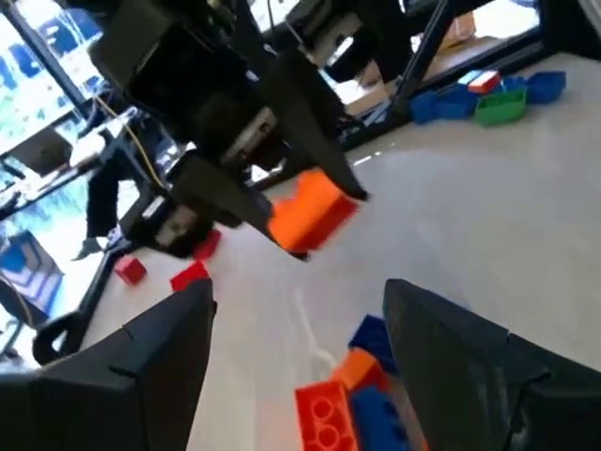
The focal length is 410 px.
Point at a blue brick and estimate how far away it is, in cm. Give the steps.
Position in the image: (381, 431)
Opposite edges: (355, 427), (397, 416)
Size in pixels = sqrt((397 - 355)^2 + (427 - 416)^2) = 43 px
Real size ≈ 2.6 cm
Depth = focal length * real size / size in pixels = 410 * 2.6 / 43 = 24.8 cm
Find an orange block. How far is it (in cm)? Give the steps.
Position in the image: (309, 217)
Opposite edges: (280, 245), (334, 186)
Size in pixels = sqrt((334 - 280)^2 + (245 - 186)^2) = 80 px
Real size ≈ 3.5 cm
Depth = focal length * real size / size in pixels = 410 * 3.5 / 80 = 17.9 cm
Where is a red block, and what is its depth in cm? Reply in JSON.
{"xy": [130, 269], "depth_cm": 59.6}
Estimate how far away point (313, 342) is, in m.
0.359
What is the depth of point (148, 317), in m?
0.081
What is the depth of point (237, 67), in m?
0.221
